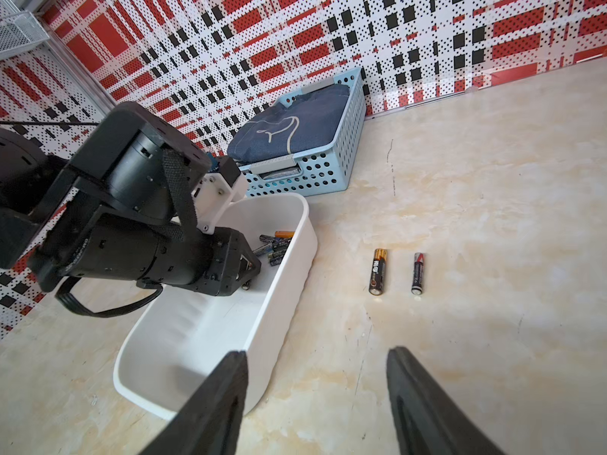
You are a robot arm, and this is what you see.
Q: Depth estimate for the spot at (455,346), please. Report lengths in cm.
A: 20.7 cm
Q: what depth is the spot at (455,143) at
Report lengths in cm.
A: 37.5 cm
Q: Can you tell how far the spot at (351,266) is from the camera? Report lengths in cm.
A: 30.4 cm
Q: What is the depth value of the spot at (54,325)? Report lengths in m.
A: 0.503 m
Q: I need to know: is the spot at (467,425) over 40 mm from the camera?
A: yes
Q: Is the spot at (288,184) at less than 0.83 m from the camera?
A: yes
